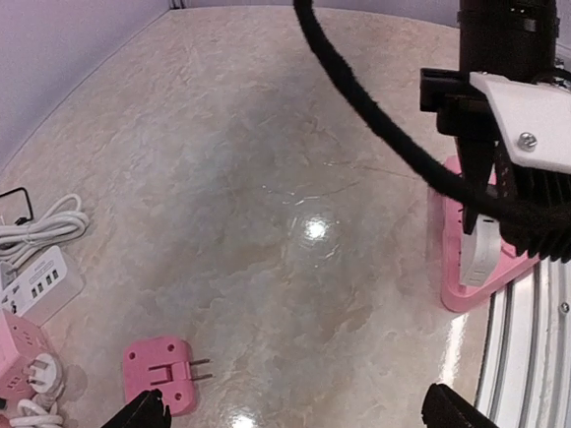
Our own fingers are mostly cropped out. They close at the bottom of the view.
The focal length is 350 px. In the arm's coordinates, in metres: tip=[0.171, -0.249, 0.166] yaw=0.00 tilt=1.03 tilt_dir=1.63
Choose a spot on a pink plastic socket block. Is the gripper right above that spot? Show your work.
Pink plastic socket block: pixel (156, 363)
Where the gripper would land: (315, 424)
Error right in the picture ≈ -0.122 m
Error up in the picture ≈ 0.044 m
Picture right, in the arm's axes = (cos(yaw), sin(yaw)) = (cos(0.00), sin(0.00)) = (1.000, 0.000)
Picture up, in the arm's axes = (-sin(yaw), cos(yaw)) = (0.000, 1.000)
Move = error right × picture right + error up × picture up = -0.122 × (1.000, 0.000) + 0.044 × (0.000, 1.000) = (-0.122, 0.044) m
Target = tip + move = (0.171, -0.249) + (-0.122, 0.044) = (0.049, -0.205) m
Distance to move = √((-0.122)² + 0.044²) = 0.130 m
Lined up (within 0.02 m)? 0.130 ≥ 0.02, so no
